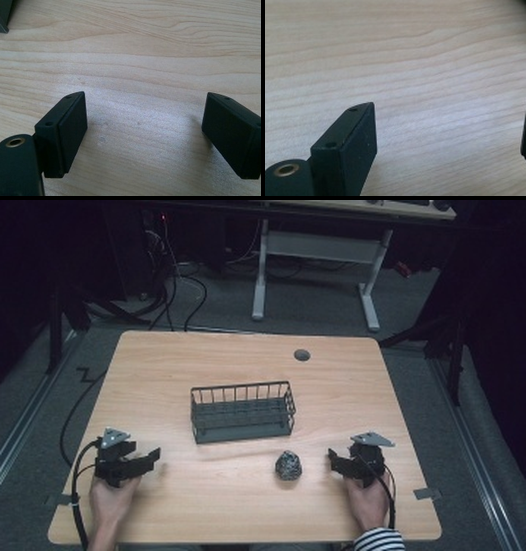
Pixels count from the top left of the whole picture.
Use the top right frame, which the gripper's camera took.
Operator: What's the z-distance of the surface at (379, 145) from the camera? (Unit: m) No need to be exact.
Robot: 0.13 m.
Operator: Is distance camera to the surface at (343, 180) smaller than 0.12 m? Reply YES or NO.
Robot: YES.
